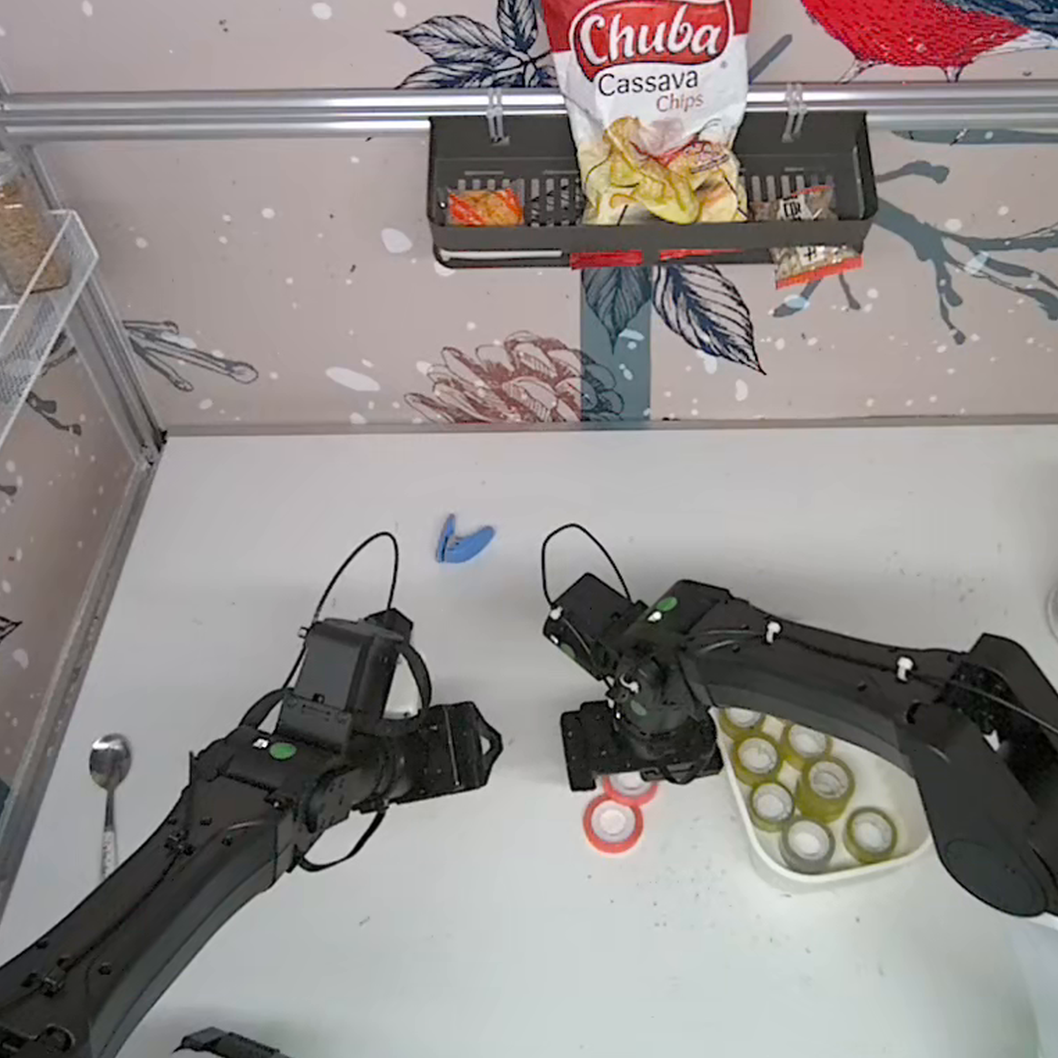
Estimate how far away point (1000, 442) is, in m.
1.225
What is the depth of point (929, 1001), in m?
0.830
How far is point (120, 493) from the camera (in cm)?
122.2
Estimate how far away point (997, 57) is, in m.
0.942
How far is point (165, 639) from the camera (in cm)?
105.3
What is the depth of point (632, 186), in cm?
88.1
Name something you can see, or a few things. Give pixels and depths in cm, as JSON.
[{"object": "blue tape cutter", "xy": [454, 547], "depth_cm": 109.4}, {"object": "white wire shelf", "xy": [13, 274], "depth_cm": 88.2}, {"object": "glass spice jar", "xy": [25, 242], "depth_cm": 86.7}, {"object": "metal spoon", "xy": [111, 756], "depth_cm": 93.3}, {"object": "Chuba cassava chips bag", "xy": [649, 34], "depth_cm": 81.5}]
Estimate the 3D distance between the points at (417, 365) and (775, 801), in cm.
65.4
